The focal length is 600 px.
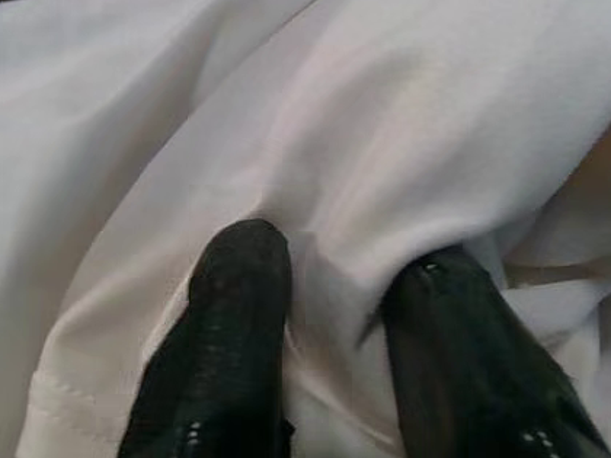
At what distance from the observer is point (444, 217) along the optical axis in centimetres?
8.4

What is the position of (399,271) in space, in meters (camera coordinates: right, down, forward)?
(0.013, 0.006, 0.085)

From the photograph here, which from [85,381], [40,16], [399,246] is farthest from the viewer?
[40,16]

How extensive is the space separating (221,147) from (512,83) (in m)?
0.059

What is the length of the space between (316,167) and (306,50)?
0.110 ft

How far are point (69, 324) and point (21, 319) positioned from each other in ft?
0.042

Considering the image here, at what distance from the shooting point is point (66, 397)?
108 millimetres

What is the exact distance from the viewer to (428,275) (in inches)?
3.17

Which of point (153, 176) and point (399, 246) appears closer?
point (399, 246)

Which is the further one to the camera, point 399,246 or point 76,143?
point 76,143

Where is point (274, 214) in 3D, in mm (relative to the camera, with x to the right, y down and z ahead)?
(-5, -2, 101)

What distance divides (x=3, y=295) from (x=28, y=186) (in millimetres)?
22

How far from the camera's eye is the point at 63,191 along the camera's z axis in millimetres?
114

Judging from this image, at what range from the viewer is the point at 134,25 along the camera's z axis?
132 mm

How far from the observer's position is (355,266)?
0.287 ft

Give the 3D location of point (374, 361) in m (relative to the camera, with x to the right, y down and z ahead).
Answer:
(0.010, 0.020, 0.089)

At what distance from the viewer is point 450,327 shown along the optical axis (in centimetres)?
7.2

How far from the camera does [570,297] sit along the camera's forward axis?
0.345 feet

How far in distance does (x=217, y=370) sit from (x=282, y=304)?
0.058 ft

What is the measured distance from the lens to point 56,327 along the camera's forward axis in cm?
10.9

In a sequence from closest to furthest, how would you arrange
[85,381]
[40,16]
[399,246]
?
[399,246] < [85,381] < [40,16]

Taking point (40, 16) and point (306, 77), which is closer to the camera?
point (306, 77)

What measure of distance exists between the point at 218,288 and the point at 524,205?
43 millimetres
